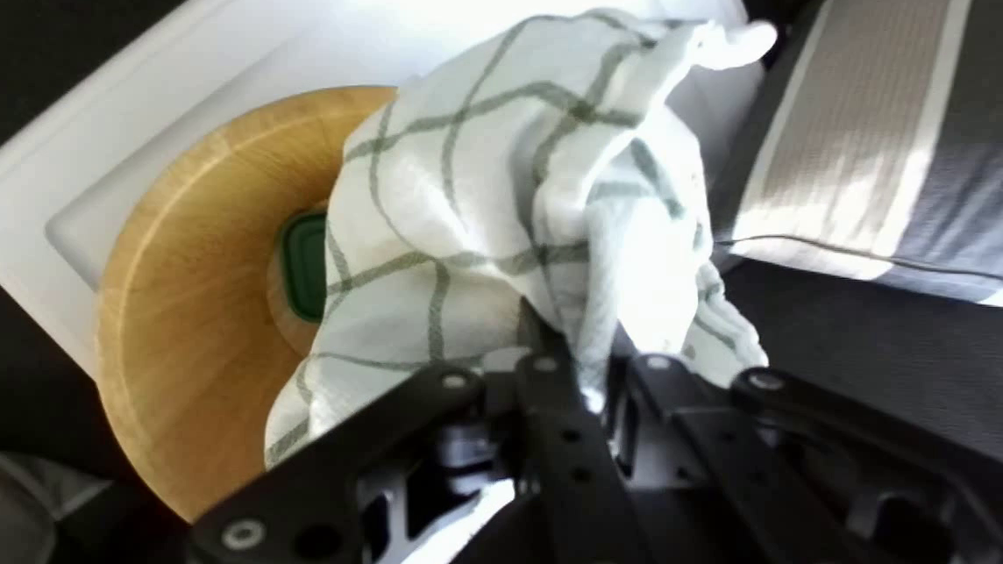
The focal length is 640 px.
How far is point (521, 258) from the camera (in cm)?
14.6
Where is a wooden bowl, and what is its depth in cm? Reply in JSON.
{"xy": [198, 358], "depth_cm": 42.6}
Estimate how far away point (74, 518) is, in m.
0.646
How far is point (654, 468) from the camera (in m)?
0.111
